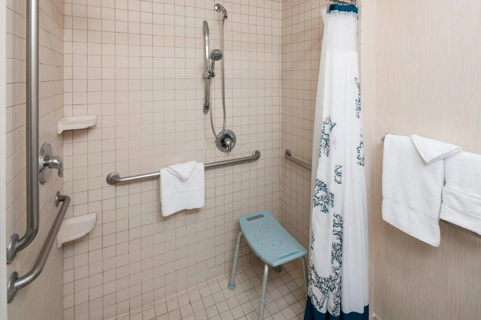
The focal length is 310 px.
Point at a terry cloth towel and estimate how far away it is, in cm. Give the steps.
Position in the image: (411, 190)
Opposite edges: (397, 135), (426, 242)
Span in pixels = sqrt((426 - 397)**2 + (242 - 135)**2) = 111 px
Real span ~ 51.4 cm
Distance = focal length * real span / span in pixels = 310 * 51.4 / 111 = 143.5 cm
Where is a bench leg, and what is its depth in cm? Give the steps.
Position in the image: (235, 264)
Opposite edges: (231, 289), (240, 231)
Span in pixels = sqrt((240 - 231)**2 + (289 - 231)**2) = 59 px
Real span ~ 40.9 cm
Distance = focal length * real span / span in pixels = 310 * 40.9 / 59 = 214.9 cm
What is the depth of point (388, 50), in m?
1.570
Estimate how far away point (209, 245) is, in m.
2.194
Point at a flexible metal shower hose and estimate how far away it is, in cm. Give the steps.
Position in the image: (223, 90)
Opposite edges: (216, 138), (223, 18)
Span in pixels = sqrt((223 - 216)**2 + (138 - 18)**2) = 120 px
Real span ~ 79.1 cm
Distance = focal length * real span / span in pixels = 310 * 79.1 / 120 = 204.3 cm
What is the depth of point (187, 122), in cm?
198.9
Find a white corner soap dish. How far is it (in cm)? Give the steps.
Position in the image: (76, 123)
Opposite edges: (56, 126), (96, 119)
Span in pixels = sqrt((96 - 56)**2 + (126 - 119)**2) = 41 px
Real span ~ 20.7 cm
Distance = focal length * real span / span in pixels = 310 * 20.7 / 41 = 156.5 cm
